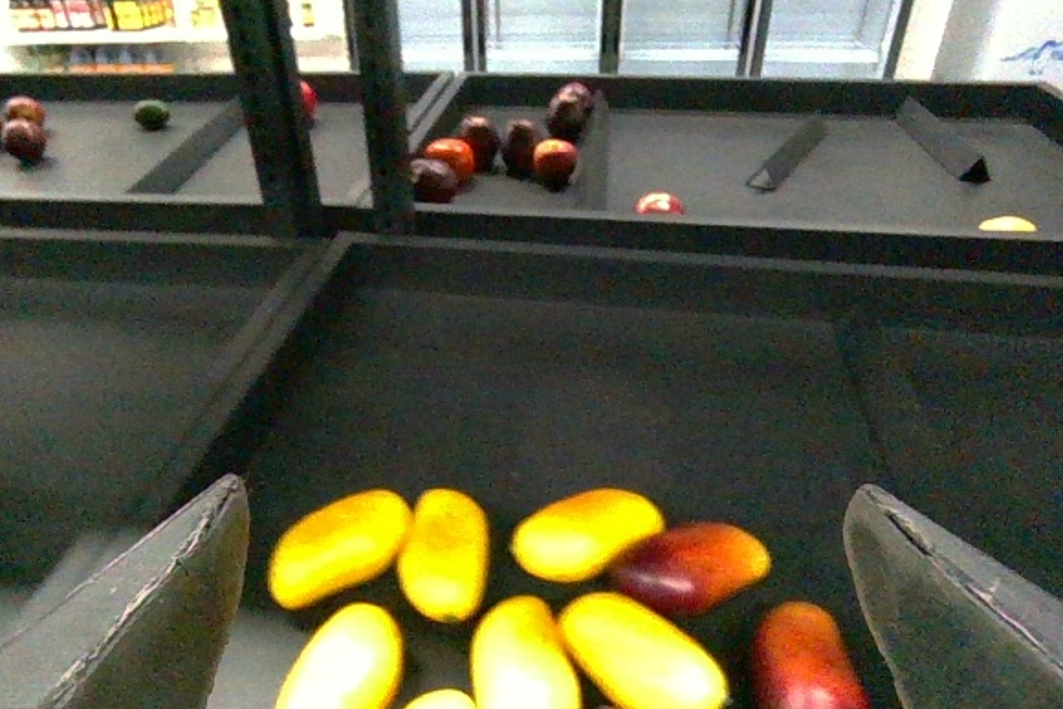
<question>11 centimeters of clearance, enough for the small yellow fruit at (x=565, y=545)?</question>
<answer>Yep.</answer>
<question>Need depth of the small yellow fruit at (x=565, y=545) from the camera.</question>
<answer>Close to 21.1 inches.</answer>
